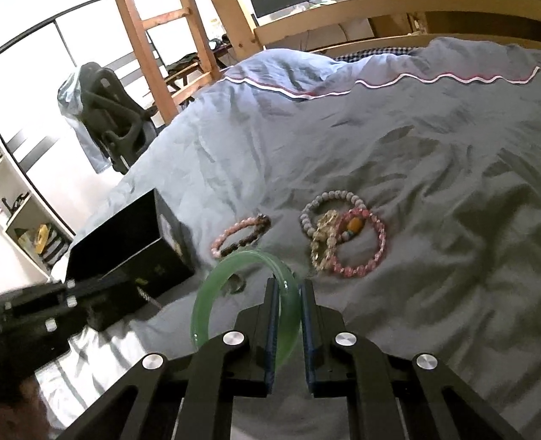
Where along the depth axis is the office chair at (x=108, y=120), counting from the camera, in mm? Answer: About 1247 millimetres
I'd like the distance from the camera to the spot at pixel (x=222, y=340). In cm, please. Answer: About 7.9 centimetres
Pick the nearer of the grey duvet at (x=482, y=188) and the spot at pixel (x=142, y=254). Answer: The grey duvet at (x=482, y=188)
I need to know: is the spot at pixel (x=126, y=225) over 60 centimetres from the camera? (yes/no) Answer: No
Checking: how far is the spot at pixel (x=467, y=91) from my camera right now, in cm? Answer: About 28.4 centimetres
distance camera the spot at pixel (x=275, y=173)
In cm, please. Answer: About 34.5 centimetres
